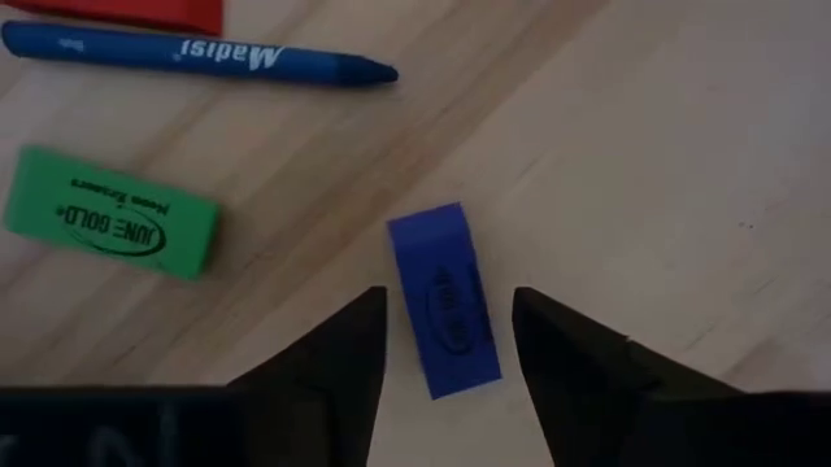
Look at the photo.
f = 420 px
Q: would sliding the small red eraser block at 186,21 to the right take it further from the gripper? Yes or no?
A: no
Q: hand right of the small green eraser block at 79,206? Yes or no?
A: yes
Q: Lateral avoidance of the blue crayon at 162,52: which direction should the gripper move?
A: right
Q: relative to the small green eraser block at 79,206, is the blue crayon down or up in the photo
A: up
Q: To reach the small green eraser block at 79,206 in this image, which way should the small red eraser block at 186,21 go vertically?
A: down
